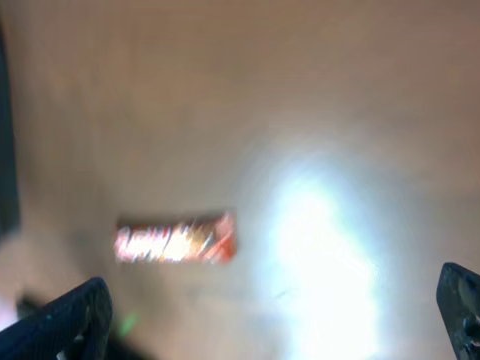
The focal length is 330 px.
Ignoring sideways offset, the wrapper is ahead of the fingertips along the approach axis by 0.248 metres.
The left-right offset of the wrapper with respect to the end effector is 0.087 metres to the left.
